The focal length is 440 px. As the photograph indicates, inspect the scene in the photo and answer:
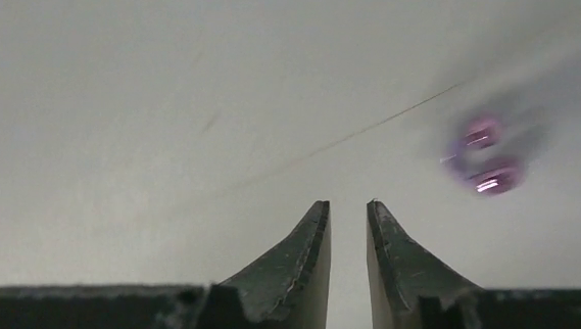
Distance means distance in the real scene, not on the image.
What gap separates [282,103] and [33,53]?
102 millimetres

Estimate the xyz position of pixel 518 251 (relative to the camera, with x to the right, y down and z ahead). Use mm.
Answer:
(98, 38, 178)

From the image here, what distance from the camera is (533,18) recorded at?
0.140m

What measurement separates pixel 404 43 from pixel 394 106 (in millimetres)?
24

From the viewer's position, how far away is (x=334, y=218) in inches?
7.52

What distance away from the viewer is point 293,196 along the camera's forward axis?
0.626 feet

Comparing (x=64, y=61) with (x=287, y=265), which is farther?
(x=64, y=61)

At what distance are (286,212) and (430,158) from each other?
0.218ft

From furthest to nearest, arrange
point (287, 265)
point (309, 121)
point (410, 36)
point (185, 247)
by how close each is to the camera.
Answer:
point (185, 247) → point (309, 121) → point (410, 36) → point (287, 265)

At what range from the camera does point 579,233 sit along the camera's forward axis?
0.552 feet

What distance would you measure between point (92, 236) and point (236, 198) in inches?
3.09

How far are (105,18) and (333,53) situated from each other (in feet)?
0.288

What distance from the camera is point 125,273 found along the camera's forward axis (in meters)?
0.231

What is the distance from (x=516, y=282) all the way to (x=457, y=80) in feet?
0.320

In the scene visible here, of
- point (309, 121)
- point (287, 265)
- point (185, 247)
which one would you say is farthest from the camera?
point (185, 247)

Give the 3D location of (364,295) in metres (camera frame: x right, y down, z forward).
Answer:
(0.035, 0.062, 0.206)

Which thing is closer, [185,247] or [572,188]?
[572,188]

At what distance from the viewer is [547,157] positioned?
0.159 meters

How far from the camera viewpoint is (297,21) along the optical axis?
0.523ft

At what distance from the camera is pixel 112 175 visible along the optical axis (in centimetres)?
20.7

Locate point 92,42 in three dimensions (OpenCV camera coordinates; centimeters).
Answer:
(-7.6, -4.8, 18.1)

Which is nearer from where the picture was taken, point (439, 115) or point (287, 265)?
point (287, 265)

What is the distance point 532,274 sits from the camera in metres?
0.181
